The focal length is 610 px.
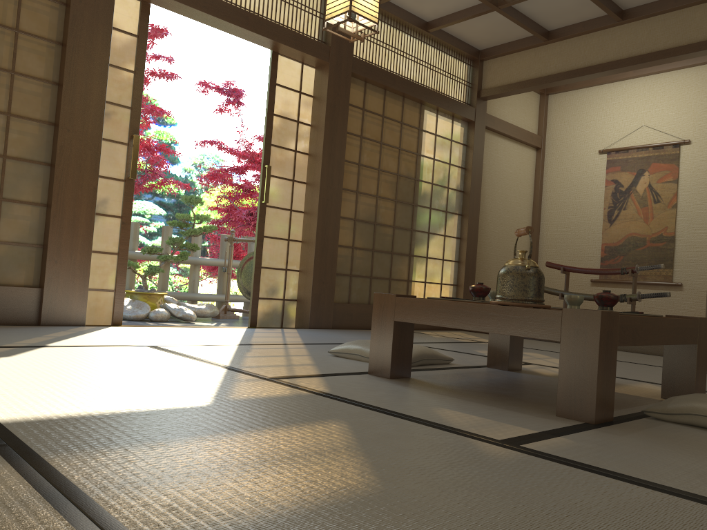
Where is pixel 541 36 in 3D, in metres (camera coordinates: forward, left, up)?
(5.86, -1.80, 2.19)

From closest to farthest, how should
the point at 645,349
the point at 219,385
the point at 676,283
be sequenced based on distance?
the point at 219,385
the point at 645,349
the point at 676,283

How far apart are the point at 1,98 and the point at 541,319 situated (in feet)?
10.8

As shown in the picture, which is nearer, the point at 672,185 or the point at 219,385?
the point at 219,385

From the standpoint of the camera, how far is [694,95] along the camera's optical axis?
247 inches

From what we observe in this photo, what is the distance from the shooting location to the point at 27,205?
12.0 feet

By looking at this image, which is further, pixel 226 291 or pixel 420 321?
pixel 226 291

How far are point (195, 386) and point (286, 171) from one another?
3.28 m

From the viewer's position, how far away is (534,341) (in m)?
5.59

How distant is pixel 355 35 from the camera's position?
3488 mm

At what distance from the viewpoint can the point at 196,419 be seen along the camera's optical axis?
156 centimetres

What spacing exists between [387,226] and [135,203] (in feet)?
20.6

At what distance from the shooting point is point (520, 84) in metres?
6.17

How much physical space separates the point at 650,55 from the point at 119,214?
14.8 ft

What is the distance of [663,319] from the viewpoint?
223 cm

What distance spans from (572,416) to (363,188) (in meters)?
3.84

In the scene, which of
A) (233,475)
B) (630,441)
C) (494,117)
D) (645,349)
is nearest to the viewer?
(233,475)

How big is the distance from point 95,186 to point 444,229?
11.7 ft

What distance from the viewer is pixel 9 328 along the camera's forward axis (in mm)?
3359

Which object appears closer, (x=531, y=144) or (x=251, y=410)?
(x=251, y=410)

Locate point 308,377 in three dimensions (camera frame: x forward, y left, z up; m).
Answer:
(2.41, 0.18, -0.44)

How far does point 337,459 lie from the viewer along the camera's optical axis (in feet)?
4.23

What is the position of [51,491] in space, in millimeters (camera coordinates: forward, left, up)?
(989, 488, -365)
